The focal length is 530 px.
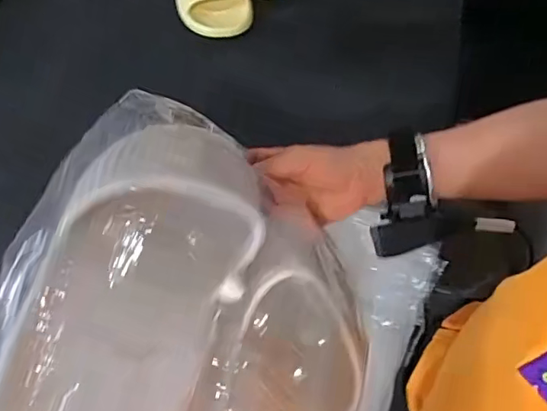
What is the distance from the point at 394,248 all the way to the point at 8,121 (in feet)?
1.842

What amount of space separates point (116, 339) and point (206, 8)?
612 millimetres

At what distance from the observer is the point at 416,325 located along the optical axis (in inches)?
20.04

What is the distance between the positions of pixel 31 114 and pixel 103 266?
535 millimetres

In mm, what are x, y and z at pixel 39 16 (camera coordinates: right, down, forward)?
(-346, -279, 763)

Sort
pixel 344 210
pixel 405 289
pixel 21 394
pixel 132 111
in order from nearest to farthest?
pixel 21 394 < pixel 132 111 < pixel 344 210 < pixel 405 289

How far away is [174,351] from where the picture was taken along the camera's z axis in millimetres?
265

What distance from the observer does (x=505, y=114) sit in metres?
0.399

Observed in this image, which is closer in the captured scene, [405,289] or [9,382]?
[9,382]

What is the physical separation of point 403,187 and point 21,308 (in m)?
0.281

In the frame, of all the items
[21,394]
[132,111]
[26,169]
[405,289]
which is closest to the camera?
[21,394]

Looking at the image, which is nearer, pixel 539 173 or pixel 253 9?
pixel 539 173

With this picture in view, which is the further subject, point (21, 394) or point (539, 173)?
point (539, 173)

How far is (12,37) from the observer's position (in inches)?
29.55

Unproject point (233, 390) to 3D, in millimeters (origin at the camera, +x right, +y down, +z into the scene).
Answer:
(-21, 98, 281)

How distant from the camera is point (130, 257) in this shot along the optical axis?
0.896 ft

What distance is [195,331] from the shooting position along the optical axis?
0.907 feet

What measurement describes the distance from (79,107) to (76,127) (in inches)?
1.09

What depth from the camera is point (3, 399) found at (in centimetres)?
21.6

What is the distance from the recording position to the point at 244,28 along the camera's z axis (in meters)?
0.751

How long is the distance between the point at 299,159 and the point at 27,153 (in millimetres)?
476

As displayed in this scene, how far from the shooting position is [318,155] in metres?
0.396

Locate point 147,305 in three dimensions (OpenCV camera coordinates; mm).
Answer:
(-65, 52, 271)
